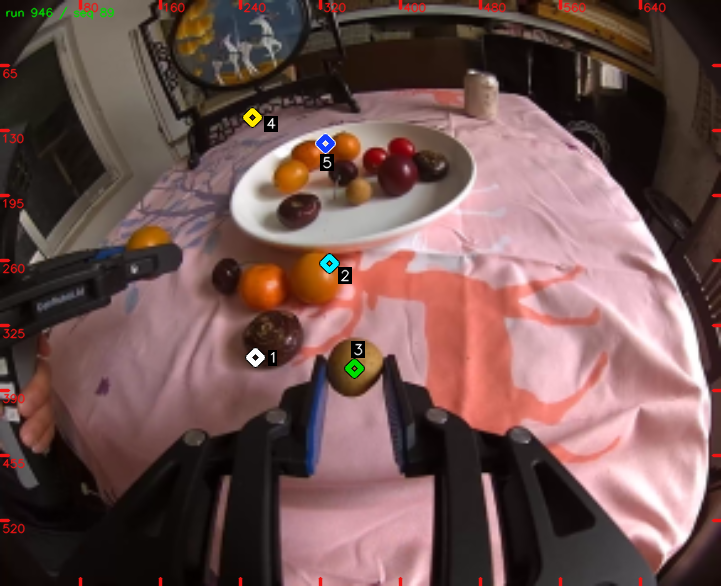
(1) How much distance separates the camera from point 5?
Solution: About 33.9 cm
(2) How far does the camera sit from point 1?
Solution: About 16.7 cm
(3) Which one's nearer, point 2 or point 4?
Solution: Point 2
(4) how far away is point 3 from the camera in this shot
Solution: About 11.0 cm
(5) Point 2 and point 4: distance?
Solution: About 54.7 cm
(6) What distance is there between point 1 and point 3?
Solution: About 8.7 cm
